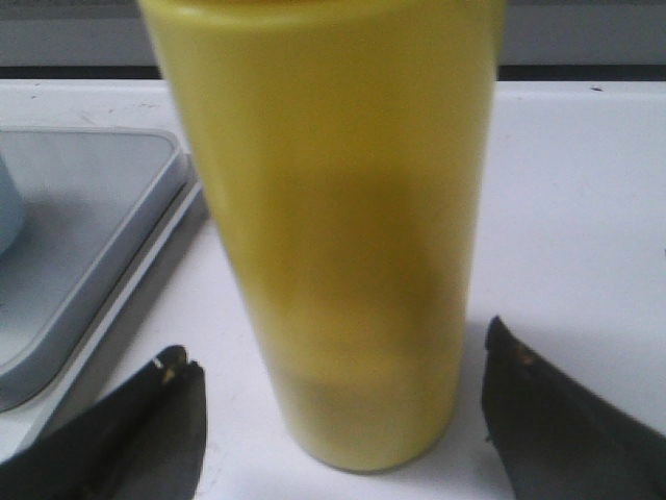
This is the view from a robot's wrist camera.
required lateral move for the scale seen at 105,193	left
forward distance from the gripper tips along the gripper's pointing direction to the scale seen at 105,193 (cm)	12.1
